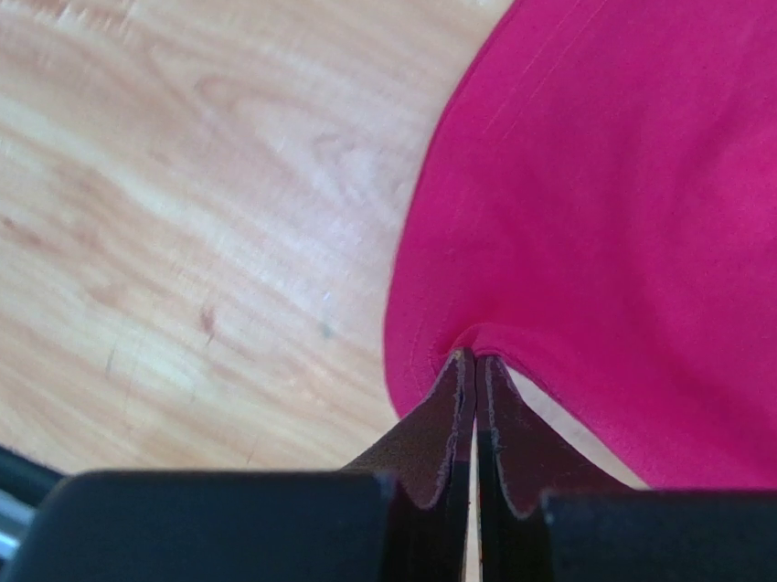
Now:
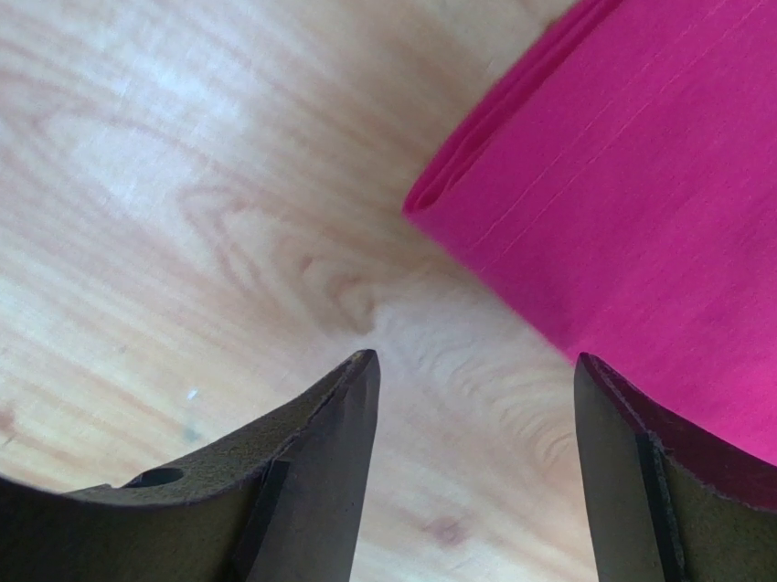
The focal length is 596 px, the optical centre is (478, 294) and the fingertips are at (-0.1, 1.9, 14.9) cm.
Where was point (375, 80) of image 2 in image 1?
[427, 49]
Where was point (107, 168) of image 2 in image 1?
[269, 130]
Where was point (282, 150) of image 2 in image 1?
[374, 104]
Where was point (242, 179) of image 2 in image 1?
[350, 127]
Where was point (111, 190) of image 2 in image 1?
[271, 145]
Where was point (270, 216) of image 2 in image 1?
[369, 153]
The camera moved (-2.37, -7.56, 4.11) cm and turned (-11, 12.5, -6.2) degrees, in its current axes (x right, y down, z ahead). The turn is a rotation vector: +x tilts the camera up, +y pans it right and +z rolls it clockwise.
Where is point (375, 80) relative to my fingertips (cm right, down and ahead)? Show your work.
In image 1: (427, 49)
Lens distortion: small
Without the rotation = (427, 49) rotated by (11, -12.5, 6.2) degrees = (316, -125)
Disparity in y = -125 - 80 = -205 px
Pixels from centre = -125 - 294 = -419 px
Depth = (focal length × move down - pixels from centre × move ahead) / disparity = (596 × (-7.56) - (-419) × 4.11) / (-205) = (-4505.76 - (-1722.09)) / (-205) = -2783.67 / (-205) = 13.6 cm
Right of the camera = (x - centre x) × depth / focal length = (375 - 478) × 13.6 / 596 = -2.4 cm
Down from the camera = (y - centre y) × depth / focal length = (80 - 294) × 13.6 / 596 = -4.9 cm
Offset = (right, down, depth) - fingertips = (-2.4, -4.9, 13.6) - (-0.1, 1.9, 14.9) = (-2.3, -6.8, -1.3) cm
Is that point where the fingertips would close? no
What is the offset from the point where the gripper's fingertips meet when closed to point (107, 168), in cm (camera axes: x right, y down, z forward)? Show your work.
In image 1: (269, 130)
Lens distortion: small
Without the rotation = (269, 130) rotated by (11, -12.5, 6.2) degrees = (112, -64)
Disparity in y = -64 - 168 = -232 px
Pixels from centre = -64 - 294 = -358 px
Depth = (focal length × move down - pixels from centre × move ahead) / disparity = (596 × (-7.56) - (-358) × 4.11) / (-232) = (-4505.76 - (-1471.38)) / (-232) = -3034.38 / (-232) = 13.1 cm
Right of the camera = (x - centre x) × depth / focal length = (107 - 478) × 13.1 / 596 = -8.2 cm
Down from the camera = (y - centre y) × depth / focal length = (168 - 294) × 13.1 / 596 = -2.8 cm
Offset = (right, down, depth) - fingertips = (-8.2, -2.8, 13.1) - (-0.1, 1.9, 14.9) = (-8.1, -4.7, -1.8) cm
Is that point where the fingertips would close? no
